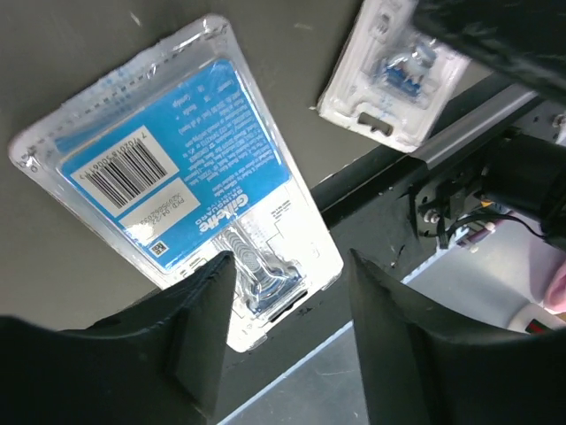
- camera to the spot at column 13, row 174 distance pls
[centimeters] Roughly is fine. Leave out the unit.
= 14
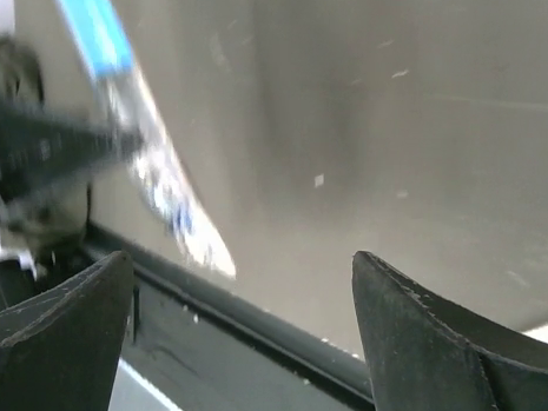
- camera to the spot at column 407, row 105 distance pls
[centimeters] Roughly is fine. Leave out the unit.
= 27
